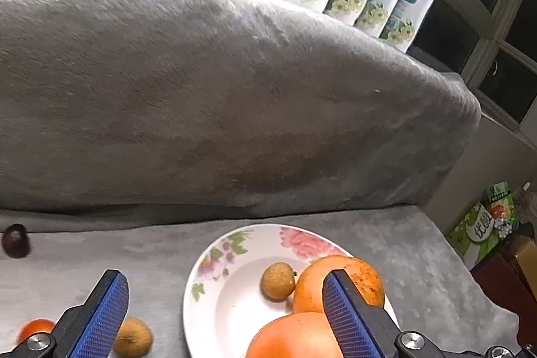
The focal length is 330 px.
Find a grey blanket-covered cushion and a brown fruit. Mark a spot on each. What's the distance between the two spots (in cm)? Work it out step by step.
Grey blanket-covered cushion: pixel (83, 75), depth ≈ 16.7 cm
Brown fruit: pixel (278, 280), depth ≈ 24.5 cm
Gap across the image ≈ 17.9 cm
Depth gap = 24.5 - 16.7 = 7.8 cm
Straight-line distance = sqrt(gap across the image^2 + depth gap^2) = sqrt(17.9^2 + 7.8^2) = 19.5 cm
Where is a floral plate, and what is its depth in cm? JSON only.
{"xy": [227, 309], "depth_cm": 23.0}
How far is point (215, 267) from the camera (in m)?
0.236
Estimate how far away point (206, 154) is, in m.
0.238
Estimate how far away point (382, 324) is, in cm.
8.2
